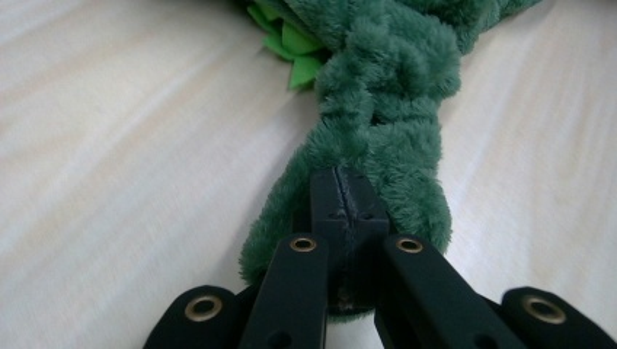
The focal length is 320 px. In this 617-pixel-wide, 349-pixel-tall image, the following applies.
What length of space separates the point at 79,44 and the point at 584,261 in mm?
223

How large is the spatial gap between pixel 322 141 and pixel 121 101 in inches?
3.29

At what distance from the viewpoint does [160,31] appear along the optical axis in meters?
0.141

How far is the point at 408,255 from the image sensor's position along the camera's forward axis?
2.59 inches

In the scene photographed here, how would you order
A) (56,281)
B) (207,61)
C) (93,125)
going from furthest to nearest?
(207,61) > (93,125) > (56,281)

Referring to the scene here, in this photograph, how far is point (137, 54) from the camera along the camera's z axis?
0.439 ft

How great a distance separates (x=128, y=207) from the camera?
0.106m

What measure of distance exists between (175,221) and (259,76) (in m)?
0.071

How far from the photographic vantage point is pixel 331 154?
9.7 centimetres

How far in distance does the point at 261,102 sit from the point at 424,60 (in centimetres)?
6.5

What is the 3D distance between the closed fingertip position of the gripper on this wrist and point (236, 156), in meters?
0.040

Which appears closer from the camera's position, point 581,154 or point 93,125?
point 93,125

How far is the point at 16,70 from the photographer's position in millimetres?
122

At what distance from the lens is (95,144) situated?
0.373 ft

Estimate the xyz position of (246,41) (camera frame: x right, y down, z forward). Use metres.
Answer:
(-0.029, -0.062, 0.146)

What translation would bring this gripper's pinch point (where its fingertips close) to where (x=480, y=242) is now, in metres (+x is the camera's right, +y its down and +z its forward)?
(0.056, 0.018, 0.006)

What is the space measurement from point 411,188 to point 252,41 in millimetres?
102

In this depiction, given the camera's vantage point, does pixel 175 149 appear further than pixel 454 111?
No

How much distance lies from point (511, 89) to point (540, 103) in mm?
16

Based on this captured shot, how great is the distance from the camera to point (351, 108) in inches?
3.94

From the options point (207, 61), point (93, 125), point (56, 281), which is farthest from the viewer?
point (207, 61)

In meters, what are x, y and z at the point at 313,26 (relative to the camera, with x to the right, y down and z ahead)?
(0.002, -0.056, 0.120)

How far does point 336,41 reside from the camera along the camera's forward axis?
116 millimetres

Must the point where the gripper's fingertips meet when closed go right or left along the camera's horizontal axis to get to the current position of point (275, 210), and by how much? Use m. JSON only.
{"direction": "left", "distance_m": 0.019}

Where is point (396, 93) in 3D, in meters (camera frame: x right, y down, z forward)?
(0.030, -0.028, 0.107)

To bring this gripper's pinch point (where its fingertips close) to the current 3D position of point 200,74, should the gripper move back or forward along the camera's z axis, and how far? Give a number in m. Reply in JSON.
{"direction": "forward", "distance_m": 0.020}
